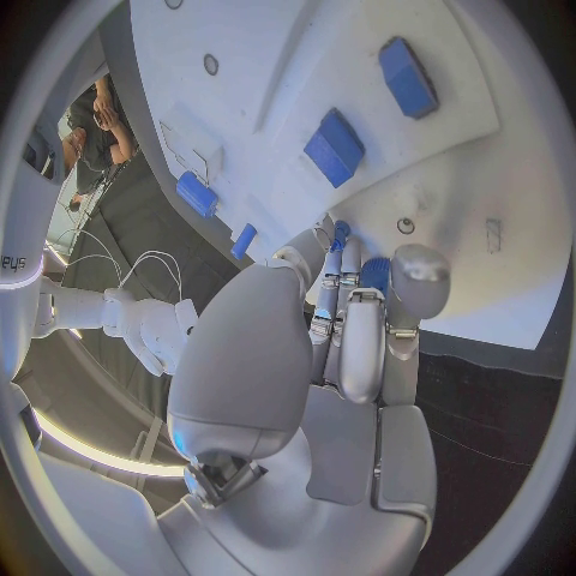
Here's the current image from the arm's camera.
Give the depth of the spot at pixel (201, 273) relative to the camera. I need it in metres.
1.069 m

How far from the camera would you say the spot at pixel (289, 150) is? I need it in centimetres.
8.8 cm

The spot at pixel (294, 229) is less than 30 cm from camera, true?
yes

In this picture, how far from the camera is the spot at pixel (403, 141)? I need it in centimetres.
4.6 cm

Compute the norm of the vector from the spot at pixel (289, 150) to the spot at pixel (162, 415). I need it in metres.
1.533 m

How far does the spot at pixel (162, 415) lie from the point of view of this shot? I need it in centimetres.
88.6 cm

